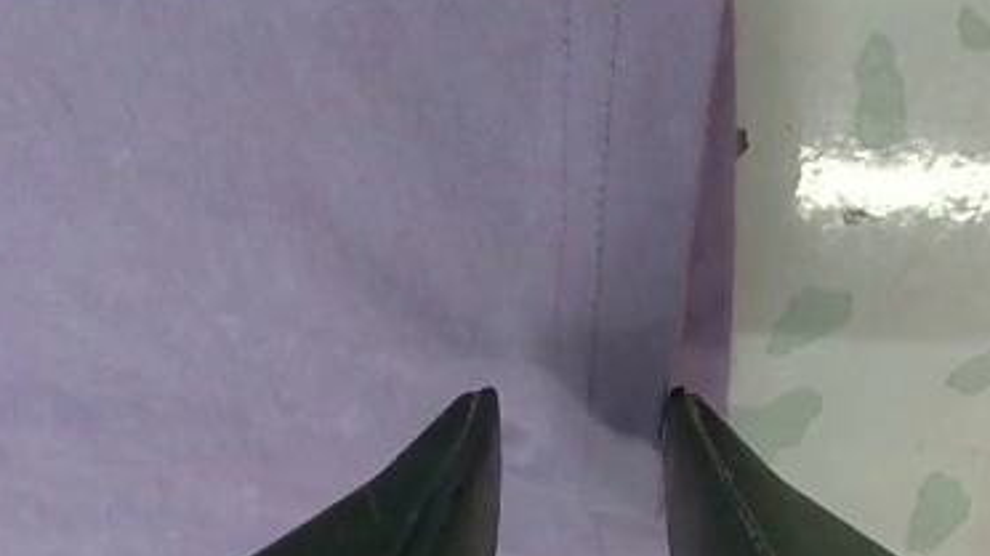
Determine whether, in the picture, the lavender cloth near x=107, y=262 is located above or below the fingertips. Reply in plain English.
The lavender cloth near x=107, y=262 appears above the fingertips in the picture.

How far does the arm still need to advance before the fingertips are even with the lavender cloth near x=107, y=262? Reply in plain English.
That'd be 1.1 inches.

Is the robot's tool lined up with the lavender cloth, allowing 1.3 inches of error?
no

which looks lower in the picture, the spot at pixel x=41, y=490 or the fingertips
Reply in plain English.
The spot at pixel x=41, y=490 is lower in the picture.

